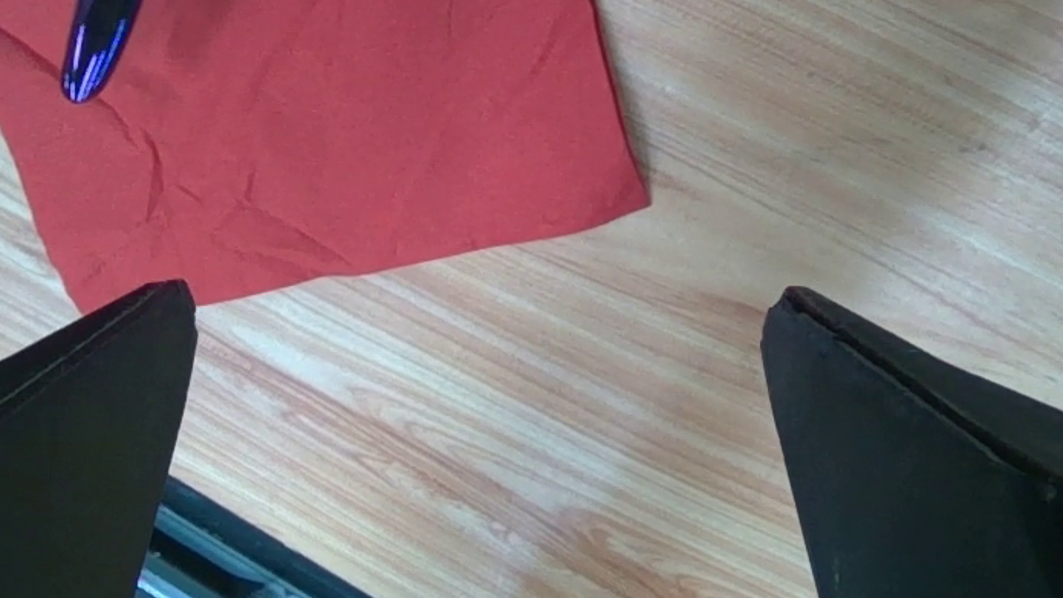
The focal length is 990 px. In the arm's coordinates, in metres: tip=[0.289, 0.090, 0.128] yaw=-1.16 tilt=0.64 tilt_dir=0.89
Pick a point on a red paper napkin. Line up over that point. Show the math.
Red paper napkin: at (349, 123)
Going straight down, the gripper lands at: (620, 131)
Gap right in the image ≈ -0.078 m
Gap up in the image ≈ -0.004 m
Image right, in the arm's axes = (cos(yaw), sin(yaw)) = (cos(-1.16), sin(-1.16)) = (0.399, -0.917)
Image up, in the arm's axes = (-sin(yaw), cos(yaw)) = (0.917, 0.399)
Move = gap right × image right + gap up × image up = -0.078 × (0.399, -0.917) + (-0.004) × (0.917, 0.399) = (-0.035, 0.070) m
Goal = tip + move = (0.289, 0.090) + (-0.035, 0.070) = (0.254, 0.160) m
Length of the move = √((-0.035)² + 0.070²) = 0.078 m
Lined up to begin with (within 0.02 m)? 0.078 ≥ 0.02, so no
